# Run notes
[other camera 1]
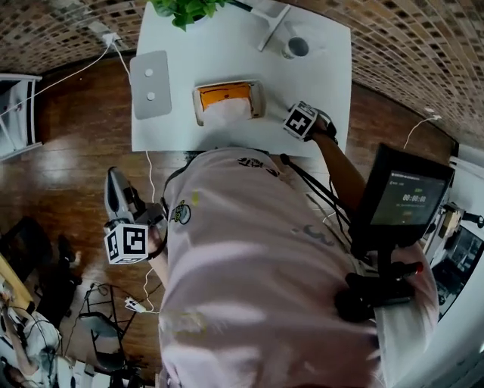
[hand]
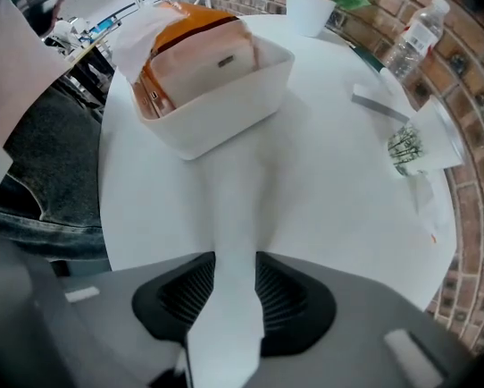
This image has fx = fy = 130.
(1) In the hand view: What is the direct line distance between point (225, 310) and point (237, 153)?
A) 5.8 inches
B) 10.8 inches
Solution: A
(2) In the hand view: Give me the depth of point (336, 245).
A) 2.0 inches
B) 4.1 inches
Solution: B
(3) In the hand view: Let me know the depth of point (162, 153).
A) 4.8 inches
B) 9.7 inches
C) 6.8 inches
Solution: A
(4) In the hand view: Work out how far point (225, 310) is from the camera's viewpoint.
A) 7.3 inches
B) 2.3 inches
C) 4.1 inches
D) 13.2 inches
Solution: C
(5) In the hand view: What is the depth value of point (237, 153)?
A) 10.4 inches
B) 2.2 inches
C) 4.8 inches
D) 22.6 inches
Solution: C
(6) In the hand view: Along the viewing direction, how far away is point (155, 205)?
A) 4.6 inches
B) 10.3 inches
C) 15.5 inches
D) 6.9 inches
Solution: A
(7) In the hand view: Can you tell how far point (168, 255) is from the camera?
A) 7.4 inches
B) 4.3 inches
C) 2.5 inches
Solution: B
